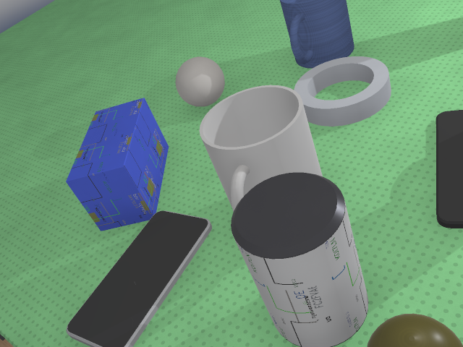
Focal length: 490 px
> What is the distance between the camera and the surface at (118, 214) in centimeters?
Around 51.2 cm
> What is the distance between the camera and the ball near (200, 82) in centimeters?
Around 61.9 cm
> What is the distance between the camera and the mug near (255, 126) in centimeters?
Around 46.0 cm
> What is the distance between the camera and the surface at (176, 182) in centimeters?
Around 55.4 cm
